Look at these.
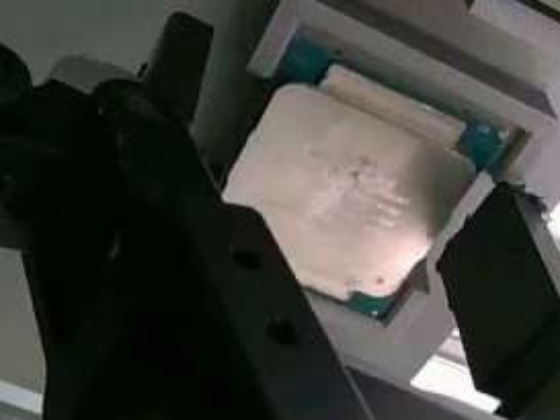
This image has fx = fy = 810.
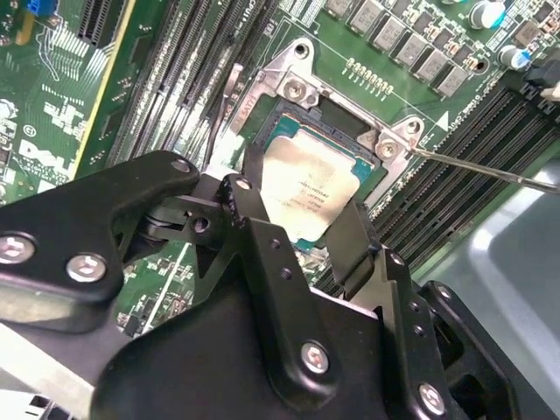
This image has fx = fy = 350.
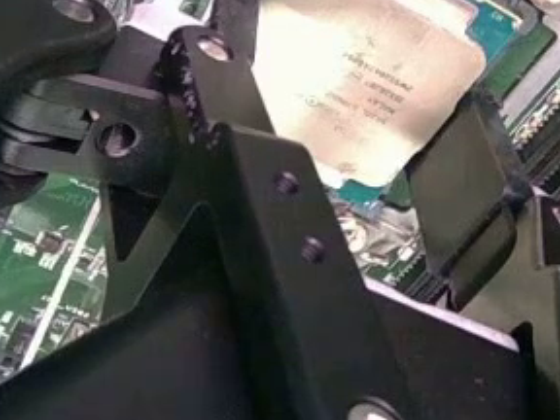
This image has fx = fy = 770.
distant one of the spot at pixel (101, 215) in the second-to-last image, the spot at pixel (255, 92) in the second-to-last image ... the spot at pixel (255, 92) in the second-to-last image
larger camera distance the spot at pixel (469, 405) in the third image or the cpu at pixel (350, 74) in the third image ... the cpu at pixel (350, 74) in the third image
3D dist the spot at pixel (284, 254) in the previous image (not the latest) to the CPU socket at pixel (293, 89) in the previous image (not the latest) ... 7.9 cm
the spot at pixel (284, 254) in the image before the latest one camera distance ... 8.3 cm
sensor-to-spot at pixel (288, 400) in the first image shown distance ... 7.0 cm
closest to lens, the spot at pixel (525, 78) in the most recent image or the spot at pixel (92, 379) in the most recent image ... the spot at pixel (92, 379) in the most recent image
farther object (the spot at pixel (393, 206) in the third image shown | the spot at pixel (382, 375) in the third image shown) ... the spot at pixel (393, 206) in the third image shown
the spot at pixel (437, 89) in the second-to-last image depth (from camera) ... 13.3 cm
